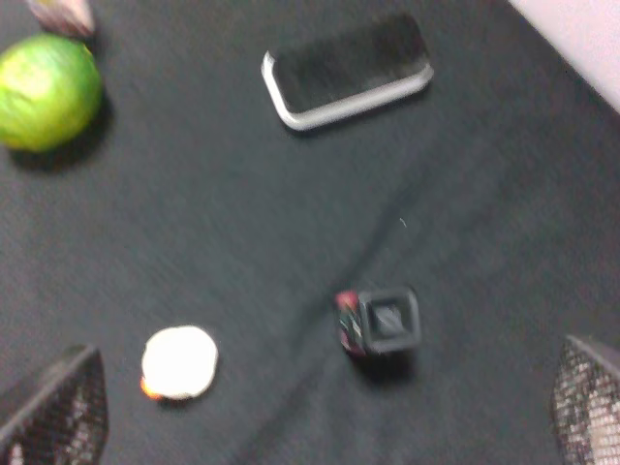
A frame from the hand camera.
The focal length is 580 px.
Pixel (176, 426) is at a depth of 41.6 cm.
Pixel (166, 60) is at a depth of 45.4 cm.
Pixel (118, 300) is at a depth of 42.2 cm.
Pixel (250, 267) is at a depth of 44.3 cm.
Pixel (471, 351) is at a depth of 46.4 cm.
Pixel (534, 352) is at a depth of 47.4 cm.
